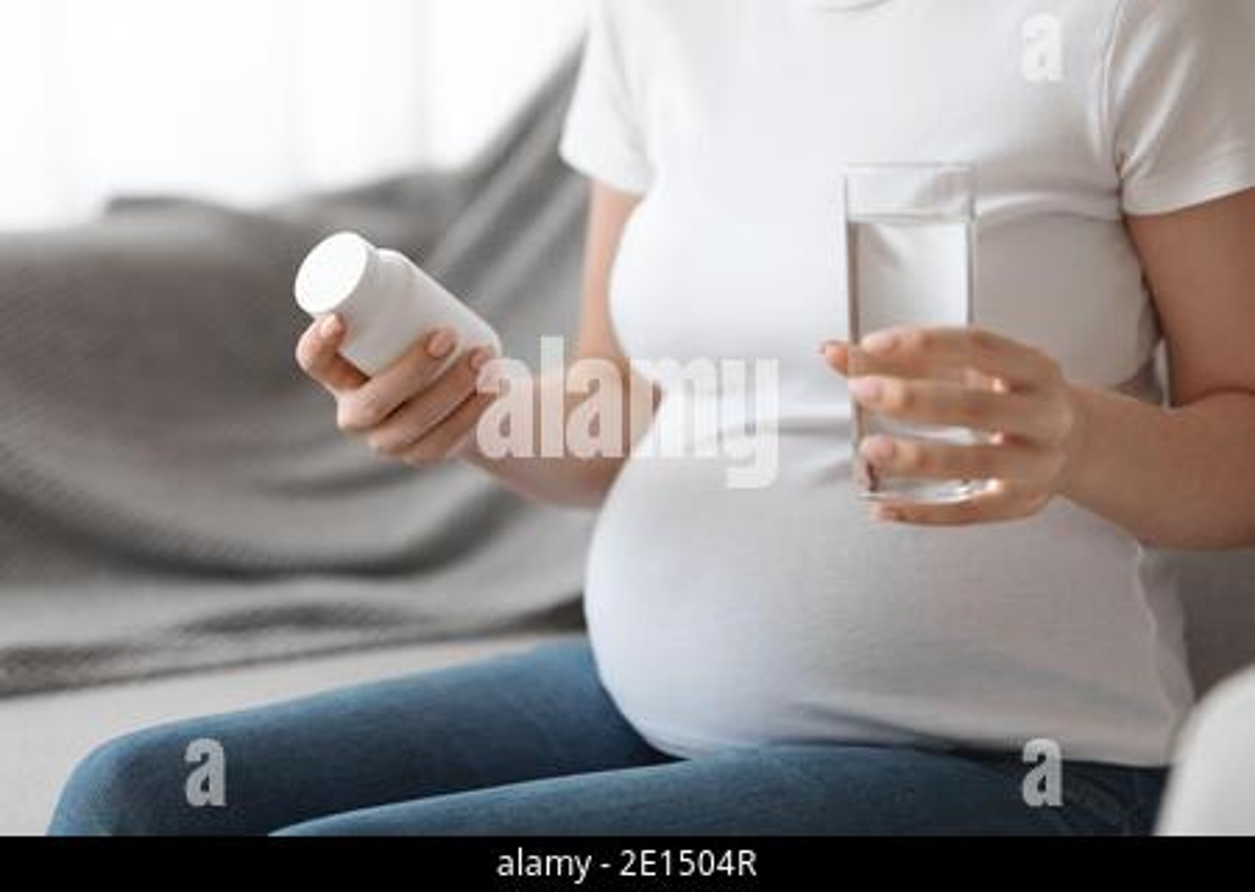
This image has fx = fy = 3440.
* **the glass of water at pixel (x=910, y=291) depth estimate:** 147 centimetres
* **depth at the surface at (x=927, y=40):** 165 centimetres
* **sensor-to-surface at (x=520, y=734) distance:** 169 centimetres
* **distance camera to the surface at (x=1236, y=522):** 161 centimetres
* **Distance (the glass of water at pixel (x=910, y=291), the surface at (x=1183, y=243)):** 19 centimetres
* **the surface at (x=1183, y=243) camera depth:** 160 centimetres
